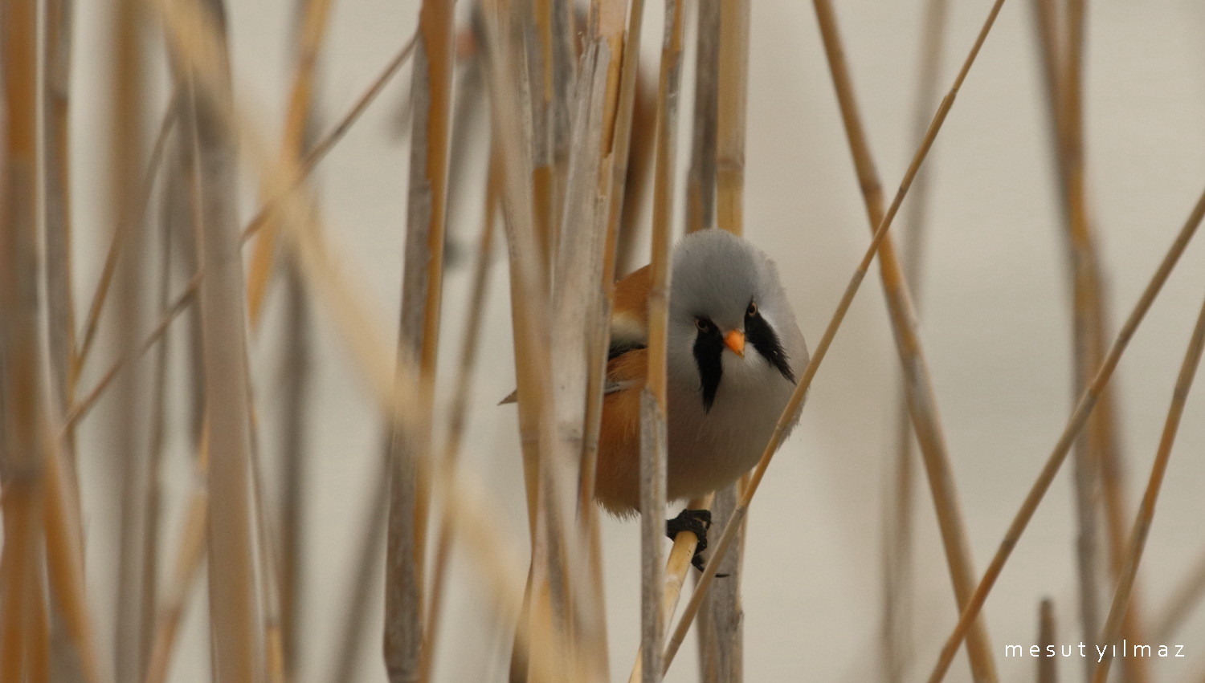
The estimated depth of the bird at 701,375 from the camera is 0.389 m.
